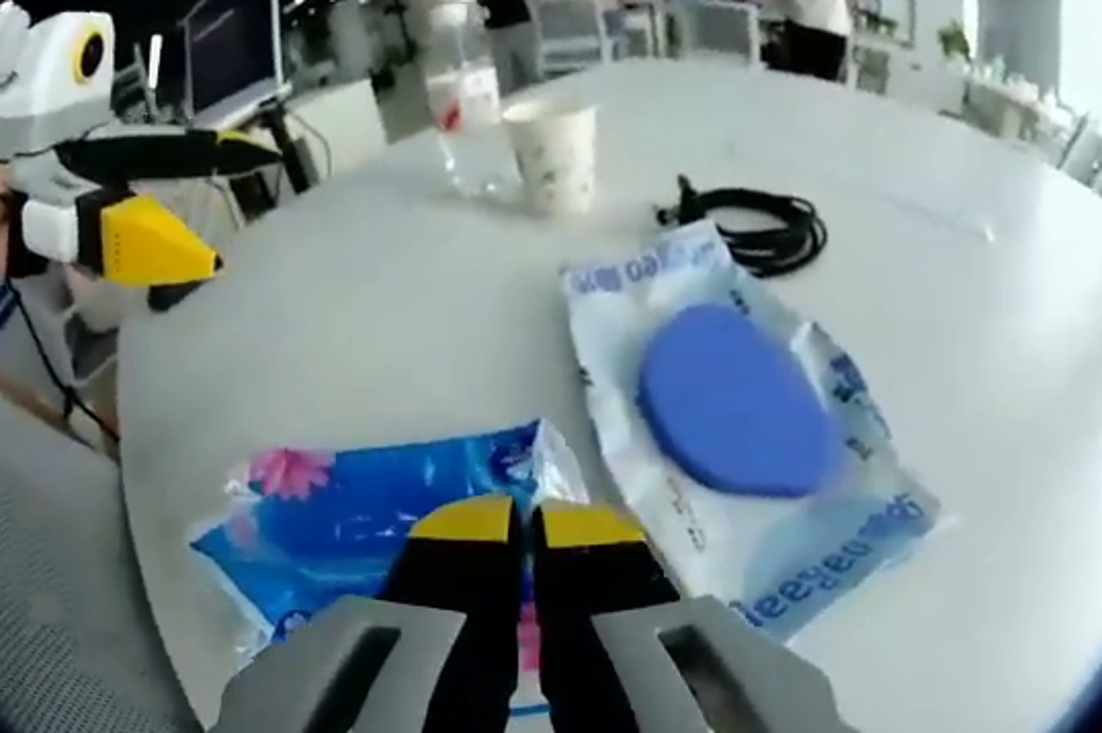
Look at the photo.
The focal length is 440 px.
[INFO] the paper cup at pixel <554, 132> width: 57 mm.
